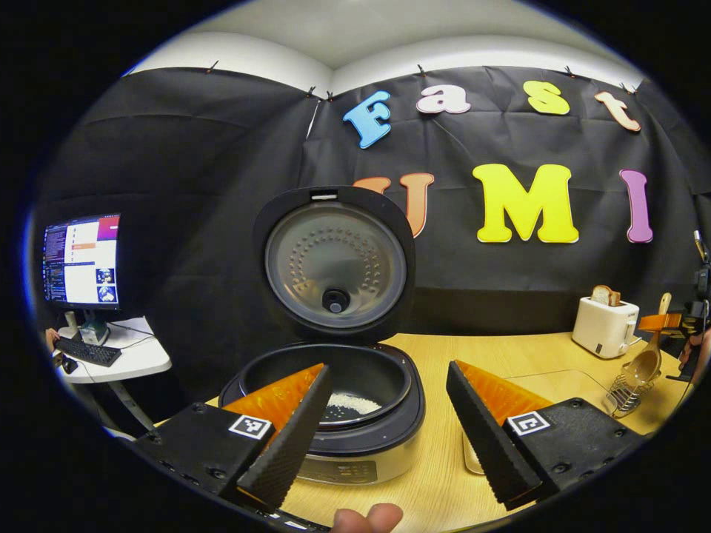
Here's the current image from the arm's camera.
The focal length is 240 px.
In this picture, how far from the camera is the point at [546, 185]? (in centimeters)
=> 47.6
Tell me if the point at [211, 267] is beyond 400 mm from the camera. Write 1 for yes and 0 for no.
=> 1
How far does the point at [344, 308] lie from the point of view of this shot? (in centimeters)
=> 32.4
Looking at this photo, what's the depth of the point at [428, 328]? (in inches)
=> 28.2
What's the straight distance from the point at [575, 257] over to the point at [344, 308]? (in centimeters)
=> 65.4
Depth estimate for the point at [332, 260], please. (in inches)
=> 12.4
